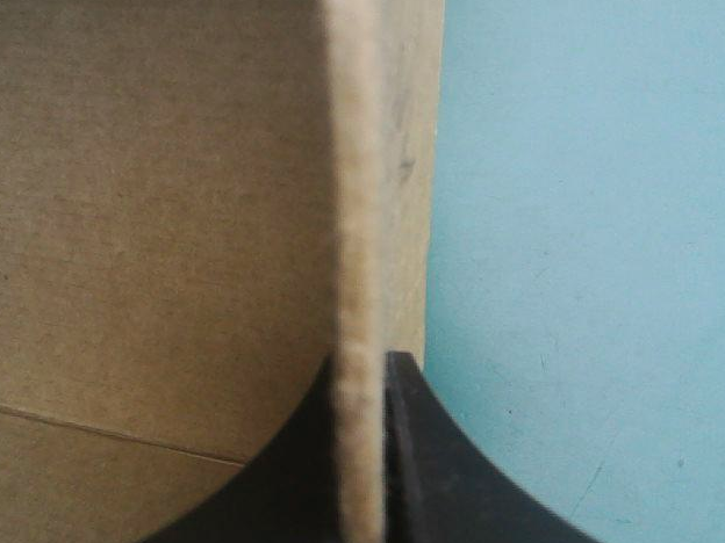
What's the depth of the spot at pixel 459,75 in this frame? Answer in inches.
12.6
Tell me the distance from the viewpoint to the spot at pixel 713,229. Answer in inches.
11.6
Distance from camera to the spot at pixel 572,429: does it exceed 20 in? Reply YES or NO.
NO
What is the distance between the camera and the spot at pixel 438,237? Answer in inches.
12.2
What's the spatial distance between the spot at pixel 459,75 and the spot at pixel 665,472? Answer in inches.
9.0
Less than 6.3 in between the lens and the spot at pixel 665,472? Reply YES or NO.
NO
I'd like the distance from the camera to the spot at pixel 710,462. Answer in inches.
11.0
